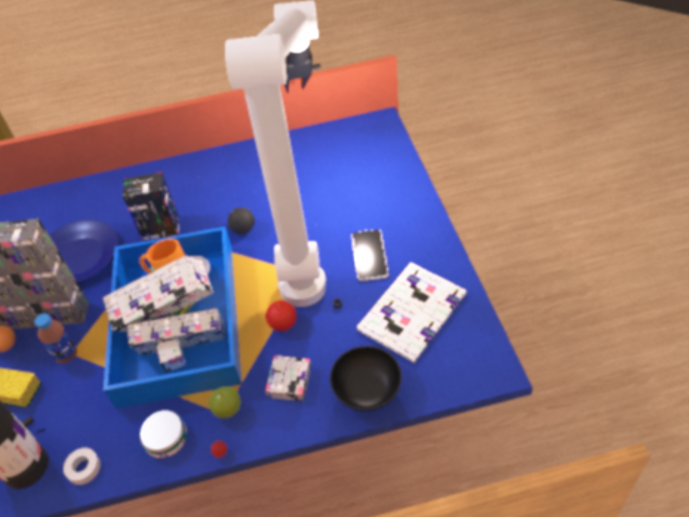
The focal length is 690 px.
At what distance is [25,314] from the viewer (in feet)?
5.00

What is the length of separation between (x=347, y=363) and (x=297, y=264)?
231mm

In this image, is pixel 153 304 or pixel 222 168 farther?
pixel 222 168

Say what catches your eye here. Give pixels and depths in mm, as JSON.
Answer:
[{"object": "ball", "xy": [240, 221], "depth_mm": 1642}, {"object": "phone", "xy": [369, 255], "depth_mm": 1602}, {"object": "bottle", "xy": [55, 339], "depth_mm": 1431}]

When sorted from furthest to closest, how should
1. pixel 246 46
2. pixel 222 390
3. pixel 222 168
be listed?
1. pixel 222 168
2. pixel 222 390
3. pixel 246 46

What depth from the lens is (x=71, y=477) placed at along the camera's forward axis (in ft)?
4.28

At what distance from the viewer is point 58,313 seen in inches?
60.02

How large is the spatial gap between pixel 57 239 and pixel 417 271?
90.1 cm

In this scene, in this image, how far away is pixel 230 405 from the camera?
134.0 centimetres

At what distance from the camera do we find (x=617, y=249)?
108.41 inches

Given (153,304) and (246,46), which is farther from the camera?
(153,304)

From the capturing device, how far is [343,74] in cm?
184.0

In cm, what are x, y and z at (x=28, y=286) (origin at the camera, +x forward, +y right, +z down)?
(144.9, -66.7, 5.9)

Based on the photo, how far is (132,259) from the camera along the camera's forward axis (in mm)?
1628

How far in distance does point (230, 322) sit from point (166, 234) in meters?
0.39

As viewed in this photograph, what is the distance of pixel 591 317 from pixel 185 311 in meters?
1.62

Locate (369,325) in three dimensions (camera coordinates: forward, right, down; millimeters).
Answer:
(1477, 53, 141)

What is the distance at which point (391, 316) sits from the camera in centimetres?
148.7
